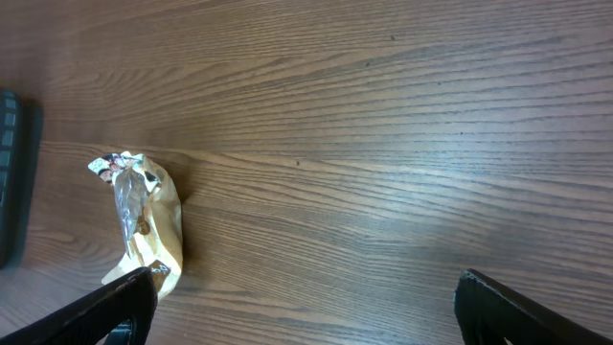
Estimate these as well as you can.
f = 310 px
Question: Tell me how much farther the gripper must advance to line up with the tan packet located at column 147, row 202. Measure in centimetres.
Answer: 24.9 centimetres

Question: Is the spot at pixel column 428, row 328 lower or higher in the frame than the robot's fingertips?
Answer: Lower

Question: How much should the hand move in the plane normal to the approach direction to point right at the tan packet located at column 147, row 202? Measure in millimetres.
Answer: Left by 189 millimetres; down by 118 millimetres

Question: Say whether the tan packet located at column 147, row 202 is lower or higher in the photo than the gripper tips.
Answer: Higher

